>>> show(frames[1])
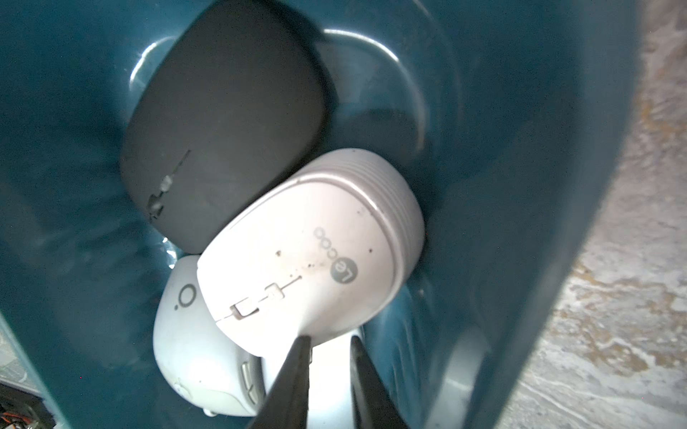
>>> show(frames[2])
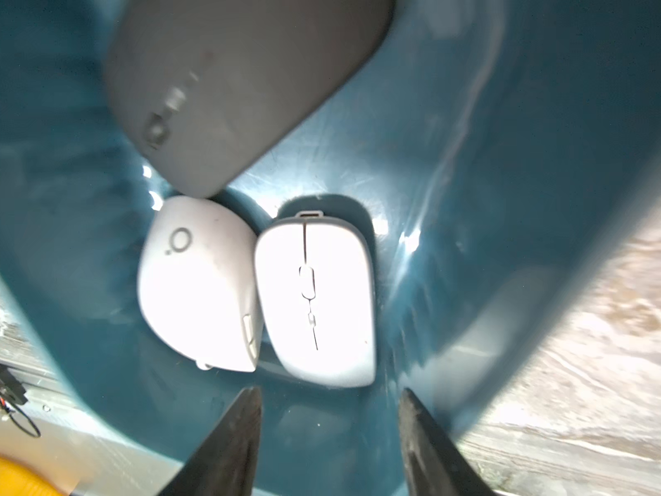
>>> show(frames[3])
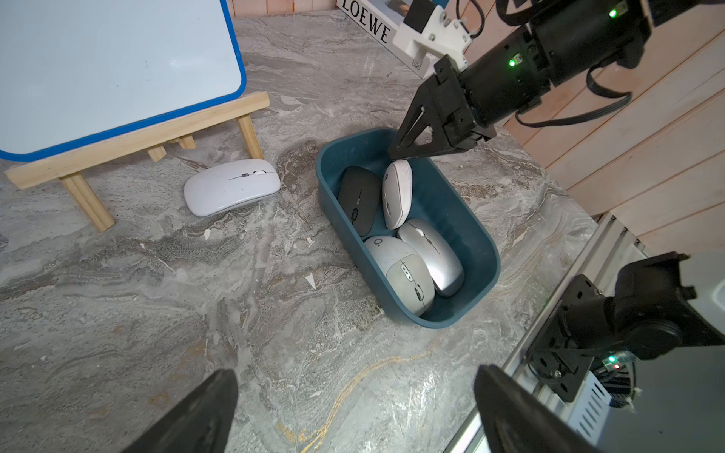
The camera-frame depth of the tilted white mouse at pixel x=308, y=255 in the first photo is 8.3 cm.
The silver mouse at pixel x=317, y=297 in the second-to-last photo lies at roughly 12.8 cm from the camera.
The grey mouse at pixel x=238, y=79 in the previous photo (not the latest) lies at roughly 8.6 cm from the camera.
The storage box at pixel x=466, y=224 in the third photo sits 34.4 cm from the camera.
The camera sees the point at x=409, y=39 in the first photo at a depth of 7.8 cm.
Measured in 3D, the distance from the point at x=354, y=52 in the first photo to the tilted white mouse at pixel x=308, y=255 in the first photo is 7.1 cm.
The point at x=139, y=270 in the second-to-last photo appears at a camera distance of 13.6 cm.
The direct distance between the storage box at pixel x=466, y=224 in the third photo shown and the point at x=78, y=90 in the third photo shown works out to 40.5 cm.
